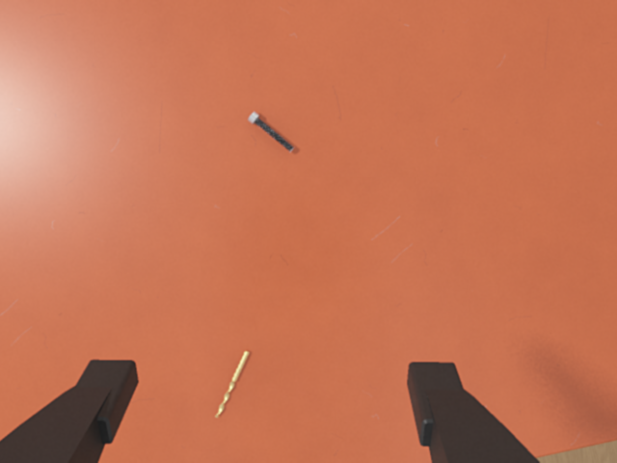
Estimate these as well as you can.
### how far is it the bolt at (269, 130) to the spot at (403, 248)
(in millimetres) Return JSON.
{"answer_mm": 119}

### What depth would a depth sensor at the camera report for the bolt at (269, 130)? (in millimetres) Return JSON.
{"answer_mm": 368}

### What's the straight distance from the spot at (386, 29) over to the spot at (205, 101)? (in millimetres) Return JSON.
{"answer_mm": 129}

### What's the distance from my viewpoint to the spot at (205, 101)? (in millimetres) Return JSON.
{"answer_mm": 373}

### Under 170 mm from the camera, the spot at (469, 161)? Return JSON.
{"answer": false}

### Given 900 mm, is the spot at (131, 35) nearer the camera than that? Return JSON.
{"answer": true}

